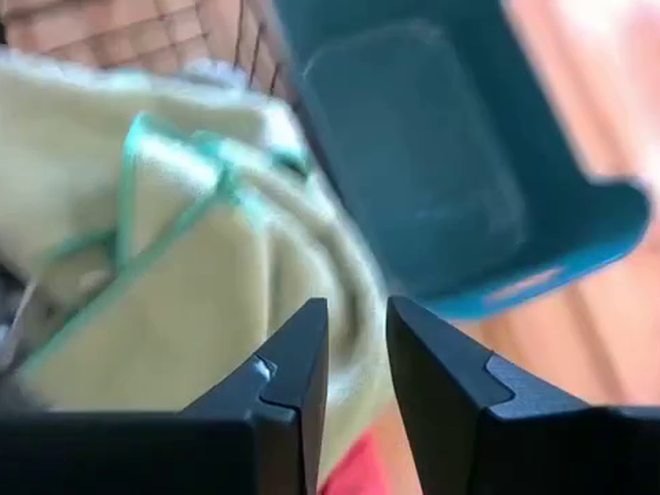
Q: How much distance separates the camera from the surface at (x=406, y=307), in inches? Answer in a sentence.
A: The depth of the surface at (x=406, y=307) is 3.9 inches.
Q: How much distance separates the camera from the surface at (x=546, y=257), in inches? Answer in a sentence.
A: The depth of the surface at (x=546, y=257) is 13.4 inches.
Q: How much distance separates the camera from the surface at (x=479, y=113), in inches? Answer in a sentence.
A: The depth of the surface at (x=479, y=113) is 15.8 inches.
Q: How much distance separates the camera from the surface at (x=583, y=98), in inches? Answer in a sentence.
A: The depth of the surface at (x=583, y=98) is 16.6 inches.
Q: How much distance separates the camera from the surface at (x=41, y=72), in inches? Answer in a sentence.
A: The depth of the surface at (x=41, y=72) is 9.3 inches.
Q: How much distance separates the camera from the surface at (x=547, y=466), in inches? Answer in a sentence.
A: The depth of the surface at (x=547, y=466) is 1.8 inches.
